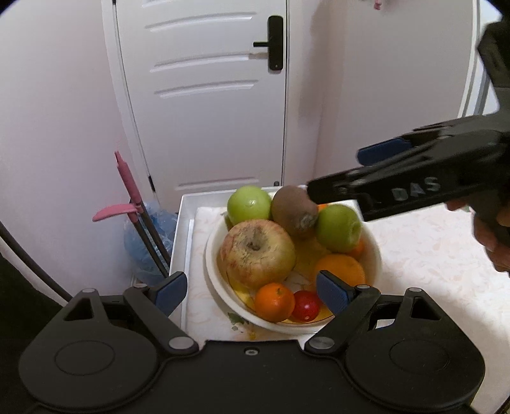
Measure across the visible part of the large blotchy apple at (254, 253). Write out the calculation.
Real size ≈ 7.0 cm
Opposite edges: (222, 263), (292, 242)
Size in the image = √((292 − 222)² + (263 − 242)²) = 73 px
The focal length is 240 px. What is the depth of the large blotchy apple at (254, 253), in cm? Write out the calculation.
Depth = focal length × real size ÷ size in the image = 240 × 7.0 ÷ 73 = 23.0 cm
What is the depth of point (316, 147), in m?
1.244
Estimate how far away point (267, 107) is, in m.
1.054
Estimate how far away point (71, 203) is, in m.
0.607
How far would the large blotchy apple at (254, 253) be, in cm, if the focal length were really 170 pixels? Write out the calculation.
Depth = focal length × real size ÷ size in the image = 170 × 7.0 ÷ 73 = 16.3 cm
